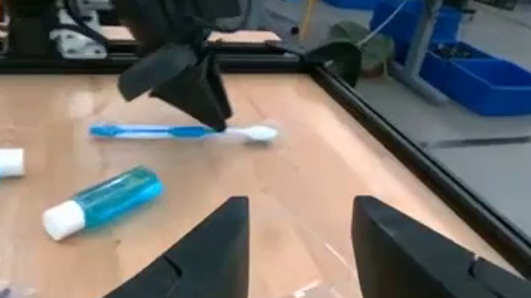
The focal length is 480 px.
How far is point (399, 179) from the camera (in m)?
0.479
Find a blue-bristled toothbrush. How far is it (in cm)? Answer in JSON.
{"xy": [256, 134], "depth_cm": 49.9}
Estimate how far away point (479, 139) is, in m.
2.516
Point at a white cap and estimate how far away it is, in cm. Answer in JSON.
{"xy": [64, 219], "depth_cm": 33.4}
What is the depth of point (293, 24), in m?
3.504
